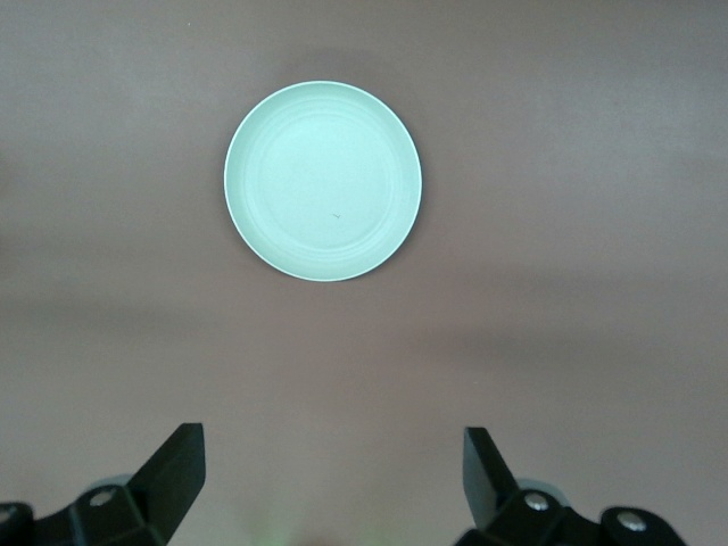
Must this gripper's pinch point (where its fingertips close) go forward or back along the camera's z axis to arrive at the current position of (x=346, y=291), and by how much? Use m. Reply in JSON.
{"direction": "forward", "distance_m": 0.397}

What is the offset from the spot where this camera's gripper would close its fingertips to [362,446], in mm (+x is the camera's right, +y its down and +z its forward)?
(4, 180, 449)

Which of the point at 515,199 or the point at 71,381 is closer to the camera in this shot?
the point at 515,199

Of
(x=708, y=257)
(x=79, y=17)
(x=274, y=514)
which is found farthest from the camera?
(x=274, y=514)

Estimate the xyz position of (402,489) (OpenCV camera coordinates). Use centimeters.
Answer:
(5.1, 30.9, 62.9)

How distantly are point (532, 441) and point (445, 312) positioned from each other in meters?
0.23

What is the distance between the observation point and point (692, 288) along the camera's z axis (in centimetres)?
56.0

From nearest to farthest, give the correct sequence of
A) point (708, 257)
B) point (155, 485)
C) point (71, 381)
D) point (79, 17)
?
point (155, 485)
point (79, 17)
point (708, 257)
point (71, 381)

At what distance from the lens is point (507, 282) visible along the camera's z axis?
1.832 ft

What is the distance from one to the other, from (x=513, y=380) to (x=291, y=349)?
29.9 centimetres

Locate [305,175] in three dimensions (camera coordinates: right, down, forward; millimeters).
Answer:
(-73, -118, 523)

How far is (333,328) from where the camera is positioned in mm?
573

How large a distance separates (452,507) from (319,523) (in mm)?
197

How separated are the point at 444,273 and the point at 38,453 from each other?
0.62m

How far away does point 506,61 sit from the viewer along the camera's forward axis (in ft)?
1.64

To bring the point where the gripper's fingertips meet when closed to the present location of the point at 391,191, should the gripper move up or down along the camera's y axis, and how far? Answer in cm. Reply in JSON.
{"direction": "up", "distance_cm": 15.8}

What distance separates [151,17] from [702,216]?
0.69 m

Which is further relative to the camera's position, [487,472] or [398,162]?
[398,162]

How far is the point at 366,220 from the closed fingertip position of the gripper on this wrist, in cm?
39.2

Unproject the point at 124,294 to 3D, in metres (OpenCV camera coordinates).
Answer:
(-0.311, 0.025, 0.562)

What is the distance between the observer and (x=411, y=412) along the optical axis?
0.60 metres

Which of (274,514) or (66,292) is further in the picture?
(274,514)

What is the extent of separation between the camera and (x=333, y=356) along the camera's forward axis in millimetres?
582

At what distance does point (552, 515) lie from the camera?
0.10m

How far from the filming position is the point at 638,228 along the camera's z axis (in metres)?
0.54

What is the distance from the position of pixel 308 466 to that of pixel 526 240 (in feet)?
1.41

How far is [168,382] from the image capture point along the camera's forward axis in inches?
23.27
